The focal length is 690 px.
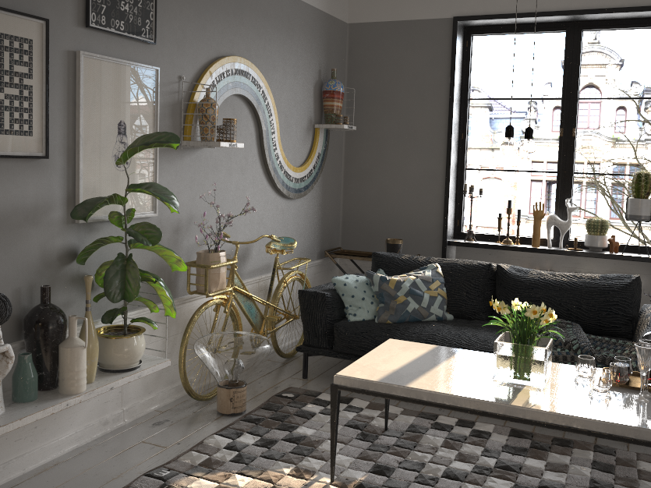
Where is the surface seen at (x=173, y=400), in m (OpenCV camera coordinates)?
(-0.89, 0.91, 4.06)

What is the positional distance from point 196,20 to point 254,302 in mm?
1773

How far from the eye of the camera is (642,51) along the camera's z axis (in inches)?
1279

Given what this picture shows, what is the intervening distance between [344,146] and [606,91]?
102 ft

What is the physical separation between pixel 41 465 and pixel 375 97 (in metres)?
3.94

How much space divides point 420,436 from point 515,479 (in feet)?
1.89

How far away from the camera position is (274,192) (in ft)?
16.4

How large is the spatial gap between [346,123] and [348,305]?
1.67 meters

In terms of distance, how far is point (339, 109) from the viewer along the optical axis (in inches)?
217

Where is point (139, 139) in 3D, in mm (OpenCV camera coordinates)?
(-889, -501, 3277)

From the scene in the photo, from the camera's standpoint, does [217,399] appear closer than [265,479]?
No

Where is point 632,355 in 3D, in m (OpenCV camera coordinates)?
(1.65, 0.59, 3.72)

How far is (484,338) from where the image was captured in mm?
4136

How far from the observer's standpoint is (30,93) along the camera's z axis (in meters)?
2.94

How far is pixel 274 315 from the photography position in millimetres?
4701

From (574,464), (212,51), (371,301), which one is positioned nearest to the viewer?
(574,464)

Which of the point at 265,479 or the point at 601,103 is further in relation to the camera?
the point at 601,103

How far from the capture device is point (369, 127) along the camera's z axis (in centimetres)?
595

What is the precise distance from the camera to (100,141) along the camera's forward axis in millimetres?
3344

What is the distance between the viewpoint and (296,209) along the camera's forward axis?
5.35 metres

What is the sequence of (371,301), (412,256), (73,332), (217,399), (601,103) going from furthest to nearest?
(601,103) > (412,256) > (371,301) > (217,399) > (73,332)

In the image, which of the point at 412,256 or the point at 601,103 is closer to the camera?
the point at 412,256

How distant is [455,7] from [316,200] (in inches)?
76.4
